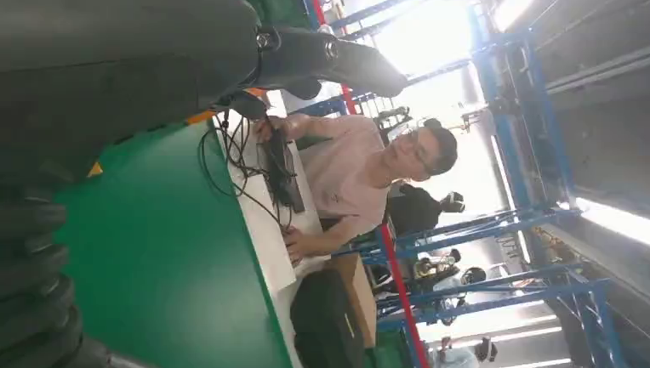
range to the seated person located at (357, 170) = 134 cm.
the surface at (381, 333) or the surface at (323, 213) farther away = The surface at (381, 333).
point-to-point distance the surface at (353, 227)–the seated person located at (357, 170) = 21 cm.
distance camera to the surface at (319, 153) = 138 cm.
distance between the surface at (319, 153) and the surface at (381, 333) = 156 cm.
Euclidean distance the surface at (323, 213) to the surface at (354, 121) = 37 cm.
